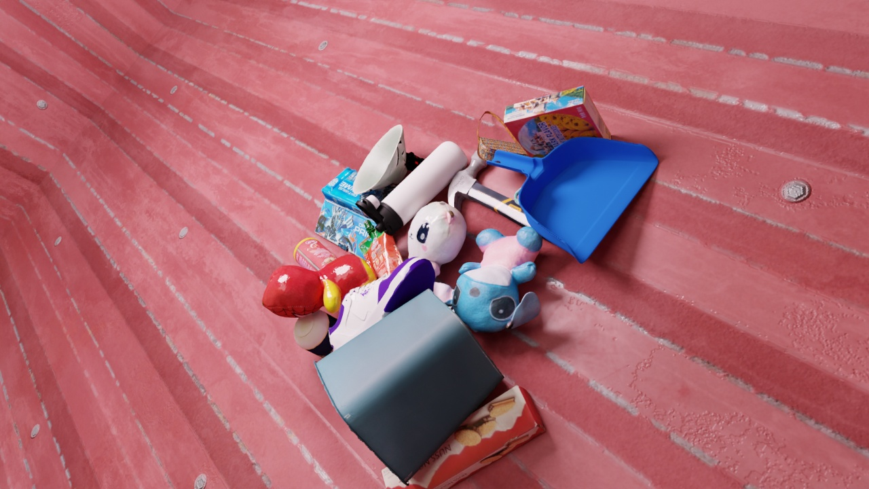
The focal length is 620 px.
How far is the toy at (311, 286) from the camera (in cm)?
119.2
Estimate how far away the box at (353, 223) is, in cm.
134.5
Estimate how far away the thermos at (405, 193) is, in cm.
122.0
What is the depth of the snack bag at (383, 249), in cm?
123.6
